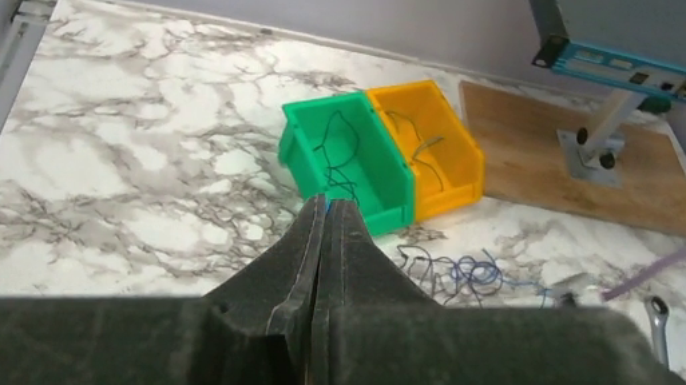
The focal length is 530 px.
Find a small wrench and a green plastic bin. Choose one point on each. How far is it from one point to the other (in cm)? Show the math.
Small wrench: at (655, 306), depth ≈ 73.7 cm
Green plastic bin: at (341, 153), depth ≈ 72.0 cm
Gap across the image ≈ 49.6 cm
Depth gap = 73.7 - 72.0 = 1.7 cm
Straight-line distance = √(gap across the image² + depth gap²) = √(49.6² + 1.7²) = 49.6 cm
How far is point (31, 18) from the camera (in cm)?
70.9
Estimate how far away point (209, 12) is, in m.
0.81
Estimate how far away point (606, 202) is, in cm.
82.4
